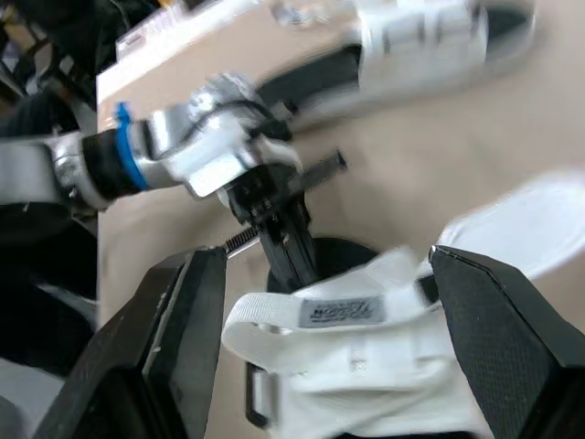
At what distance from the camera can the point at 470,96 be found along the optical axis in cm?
29.5

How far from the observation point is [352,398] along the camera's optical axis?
0.554 ft

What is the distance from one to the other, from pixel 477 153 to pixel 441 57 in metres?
0.084

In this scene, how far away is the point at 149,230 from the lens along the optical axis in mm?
354

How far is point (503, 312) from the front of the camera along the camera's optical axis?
0.068 metres

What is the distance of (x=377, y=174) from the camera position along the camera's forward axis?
11.19 inches

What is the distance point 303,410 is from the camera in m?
0.177

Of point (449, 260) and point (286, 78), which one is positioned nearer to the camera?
point (449, 260)

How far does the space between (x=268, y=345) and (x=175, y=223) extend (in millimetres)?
207

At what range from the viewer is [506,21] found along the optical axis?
29.0 cm

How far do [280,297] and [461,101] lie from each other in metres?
0.236

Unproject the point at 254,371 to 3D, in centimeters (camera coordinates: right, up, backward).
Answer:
(-2.0, -8.2, -19.0)

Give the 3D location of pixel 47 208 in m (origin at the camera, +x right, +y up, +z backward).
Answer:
(-0.192, 0.009, -0.279)

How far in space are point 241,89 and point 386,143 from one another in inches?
5.01

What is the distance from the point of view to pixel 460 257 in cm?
8.9

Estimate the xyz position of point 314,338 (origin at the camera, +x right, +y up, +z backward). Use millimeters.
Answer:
(11, -57, -169)

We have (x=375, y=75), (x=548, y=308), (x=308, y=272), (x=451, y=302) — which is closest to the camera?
(x=548, y=308)

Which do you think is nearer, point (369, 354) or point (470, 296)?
point (470, 296)

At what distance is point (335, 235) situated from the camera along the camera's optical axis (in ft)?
0.876

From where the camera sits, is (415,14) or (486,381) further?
(415,14)

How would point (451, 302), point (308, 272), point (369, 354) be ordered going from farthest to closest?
point (308, 272) > point (369, 354) > point (451, 302)

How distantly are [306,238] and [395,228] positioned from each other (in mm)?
66

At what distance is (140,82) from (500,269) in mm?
593
